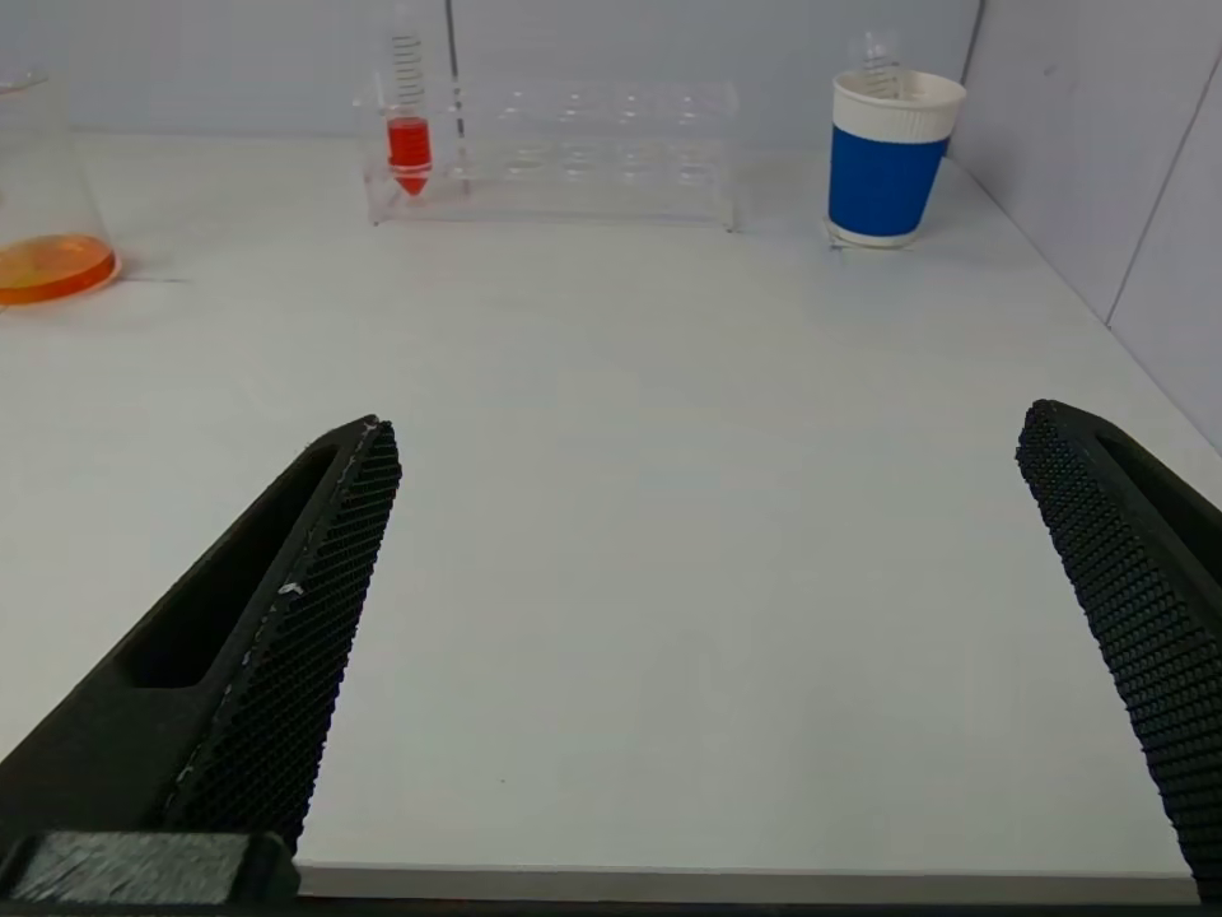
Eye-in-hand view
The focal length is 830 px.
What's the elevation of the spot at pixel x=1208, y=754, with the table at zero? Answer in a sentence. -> Its height is 0.143 metres.
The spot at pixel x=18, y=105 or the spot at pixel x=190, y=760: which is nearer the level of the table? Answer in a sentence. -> The spot at pixel x=18, y=105 is lower.
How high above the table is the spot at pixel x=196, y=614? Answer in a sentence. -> Its height is 0.148 metres.
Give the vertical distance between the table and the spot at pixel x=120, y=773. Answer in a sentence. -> Its height is 0.152 metres.
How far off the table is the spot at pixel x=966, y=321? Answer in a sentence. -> Its height is 0.000 metres.
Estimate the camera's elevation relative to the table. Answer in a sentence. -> It's 0.214 metres up.
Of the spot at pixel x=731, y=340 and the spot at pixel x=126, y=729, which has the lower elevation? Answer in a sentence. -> It's the spot at pixel x=731, y=340.
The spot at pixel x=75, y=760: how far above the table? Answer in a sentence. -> Its height is 0.152 metres.
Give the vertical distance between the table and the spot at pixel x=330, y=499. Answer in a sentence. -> Its height is 0.148 metres.
